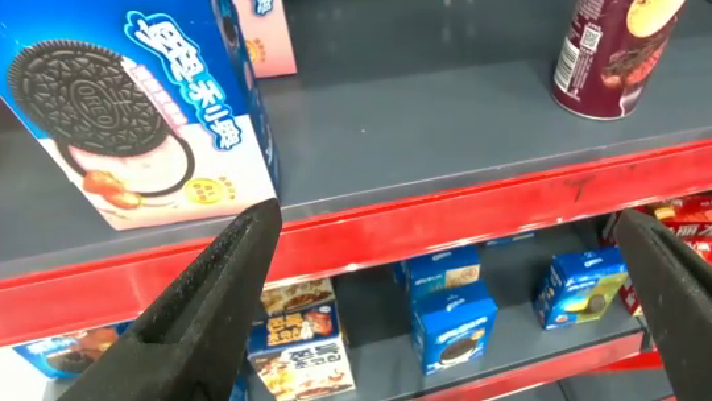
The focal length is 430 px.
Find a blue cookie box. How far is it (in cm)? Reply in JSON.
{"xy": [124, 112], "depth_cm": 19.7}
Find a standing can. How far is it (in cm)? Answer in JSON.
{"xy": [612, 53], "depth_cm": 28.3}
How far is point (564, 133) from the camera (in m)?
0.307
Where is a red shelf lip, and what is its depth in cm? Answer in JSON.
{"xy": [521, 198], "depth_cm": 29.8}
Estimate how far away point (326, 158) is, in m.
0.282
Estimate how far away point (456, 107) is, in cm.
32.1
